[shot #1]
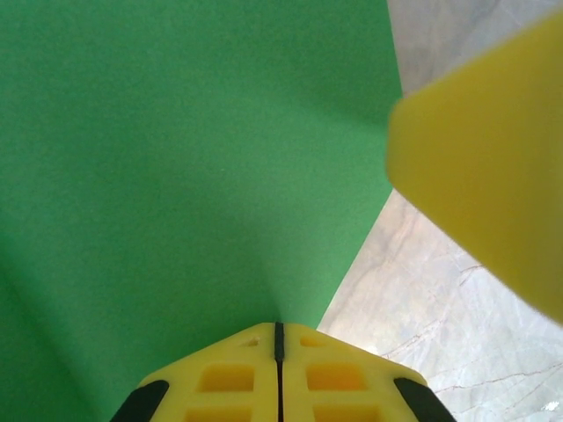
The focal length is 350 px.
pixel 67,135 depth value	6.6 cm.
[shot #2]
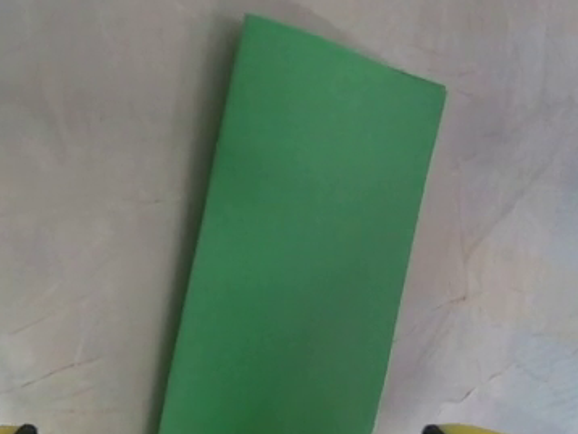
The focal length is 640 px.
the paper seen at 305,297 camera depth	17.1 cm.
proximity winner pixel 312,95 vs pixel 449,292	Pixel 312,95.
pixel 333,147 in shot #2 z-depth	16.3 cm.
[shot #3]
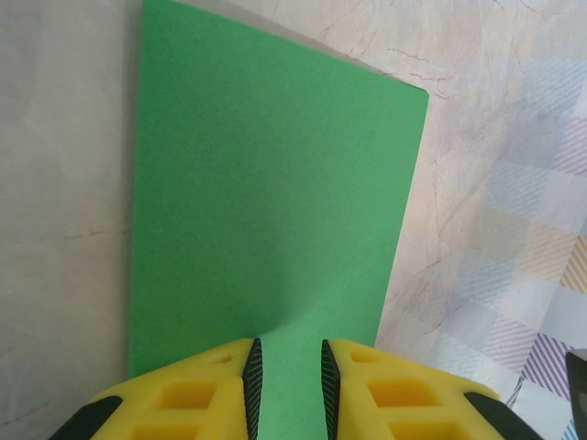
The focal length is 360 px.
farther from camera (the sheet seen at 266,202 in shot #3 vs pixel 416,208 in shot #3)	Pixel 416,208 in shot #3.
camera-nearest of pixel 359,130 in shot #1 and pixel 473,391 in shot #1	Pixel 359,130 in shot #1.
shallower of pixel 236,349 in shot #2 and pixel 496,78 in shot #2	Pixel 236,349 in shot #2.
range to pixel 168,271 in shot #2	13.4 cm.
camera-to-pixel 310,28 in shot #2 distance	14.8 cm.
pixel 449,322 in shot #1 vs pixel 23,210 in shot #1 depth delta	5.7 cm.
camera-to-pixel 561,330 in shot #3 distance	57.9 cm.
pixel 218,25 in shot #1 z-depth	7.1 cm.
